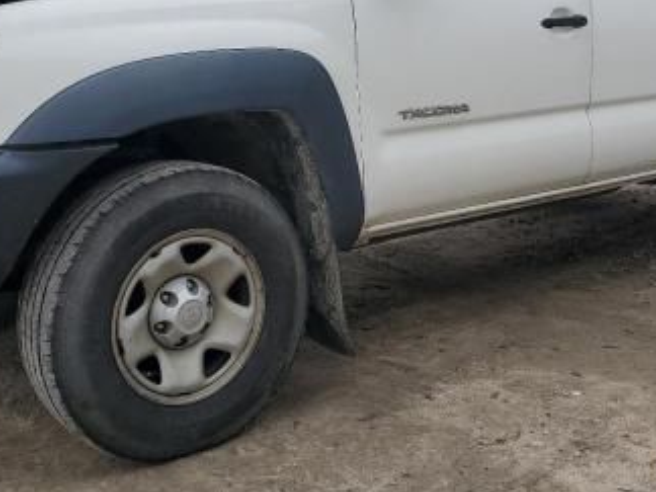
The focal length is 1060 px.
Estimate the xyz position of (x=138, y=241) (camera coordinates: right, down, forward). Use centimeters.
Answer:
(-51, -1, 287)

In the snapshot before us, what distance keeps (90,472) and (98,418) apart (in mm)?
270

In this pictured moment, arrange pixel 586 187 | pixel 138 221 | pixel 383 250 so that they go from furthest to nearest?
pixel 383 250
pixel 586 187
pixel 138 221

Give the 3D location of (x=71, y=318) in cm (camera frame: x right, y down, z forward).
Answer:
(-67, 19, 281)

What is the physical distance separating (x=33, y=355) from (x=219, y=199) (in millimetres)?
657

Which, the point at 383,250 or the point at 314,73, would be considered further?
the point at 383,250

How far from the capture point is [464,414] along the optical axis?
135 inches

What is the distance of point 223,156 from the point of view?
3.46m

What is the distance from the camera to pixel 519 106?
3.84 m

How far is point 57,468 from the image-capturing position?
3.11 metres

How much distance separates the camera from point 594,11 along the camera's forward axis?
4.05 metres

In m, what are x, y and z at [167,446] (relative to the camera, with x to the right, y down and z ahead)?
(-0.45, 0.56, 3.05)

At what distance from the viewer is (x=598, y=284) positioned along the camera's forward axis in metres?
4.90

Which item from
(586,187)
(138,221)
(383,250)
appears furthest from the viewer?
(383,250)

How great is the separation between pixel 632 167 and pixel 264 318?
1974 mm

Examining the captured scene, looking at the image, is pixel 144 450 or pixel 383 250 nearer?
pixel 144 450

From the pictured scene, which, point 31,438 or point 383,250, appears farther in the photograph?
point 383,250

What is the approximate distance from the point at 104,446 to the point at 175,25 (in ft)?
3.90

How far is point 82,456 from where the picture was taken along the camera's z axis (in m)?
3.18

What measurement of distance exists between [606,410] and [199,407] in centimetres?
131

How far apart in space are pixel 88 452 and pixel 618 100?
8.00 ft

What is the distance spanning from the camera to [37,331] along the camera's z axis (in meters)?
2.83

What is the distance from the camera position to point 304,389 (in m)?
3.65
